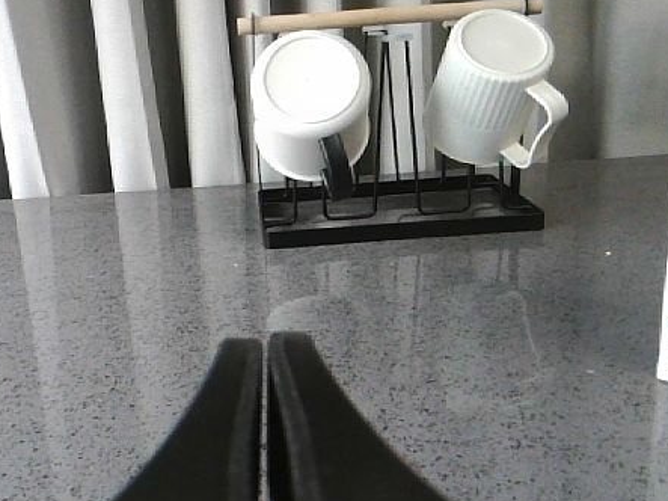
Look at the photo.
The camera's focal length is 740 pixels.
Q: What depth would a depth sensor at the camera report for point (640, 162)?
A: I'd estimate 80.3 cm.
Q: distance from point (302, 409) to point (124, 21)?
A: I'd say 70.9 cm.
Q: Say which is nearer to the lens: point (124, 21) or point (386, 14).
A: The closer one is point (386, 14).
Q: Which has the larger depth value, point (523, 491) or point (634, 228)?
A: It's point (634, 228).
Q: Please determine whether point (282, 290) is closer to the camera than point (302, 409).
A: No.
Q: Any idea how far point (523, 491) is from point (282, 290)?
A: Approximately 23.8 cm.
